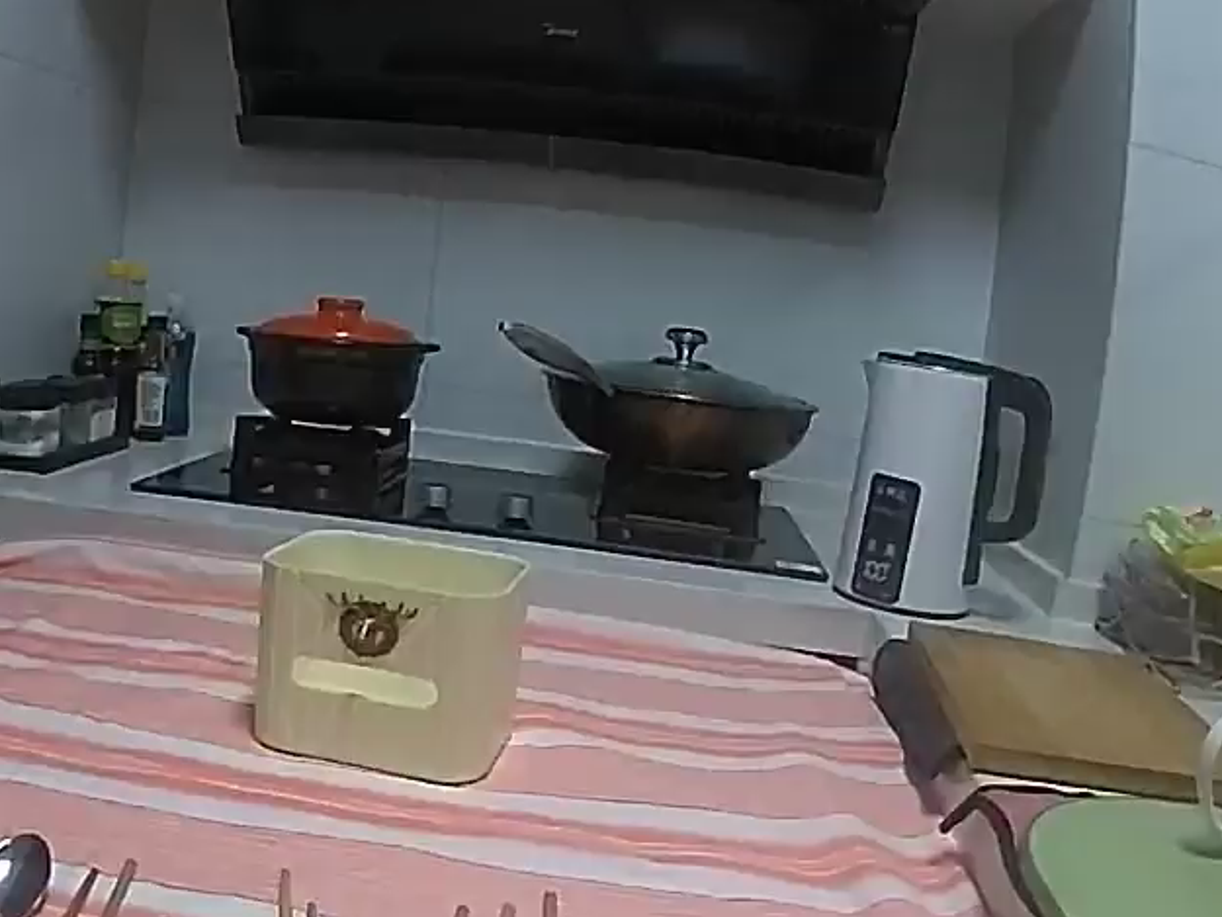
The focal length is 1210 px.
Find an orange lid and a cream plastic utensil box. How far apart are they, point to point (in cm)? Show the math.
Orange lid: pixel (335, 317), depth: about 142.0 cm
Cream plastic utensil box: pixel (390, 644), depth: about 75.3 cm
Offset in the image plane: about 39.5 cm
Depth offset = 142.0 - 75.3 = 66.7 cm
Total distance = sqrt(offset in the image plane^2 + depth offset^2) = sqrt(39.5^2 + 66.7^2) = 77.5 cm
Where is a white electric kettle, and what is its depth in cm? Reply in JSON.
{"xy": [933, 415], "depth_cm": 105.3}
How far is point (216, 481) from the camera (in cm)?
136.6
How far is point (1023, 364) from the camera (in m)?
1.37
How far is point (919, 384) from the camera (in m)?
1.05
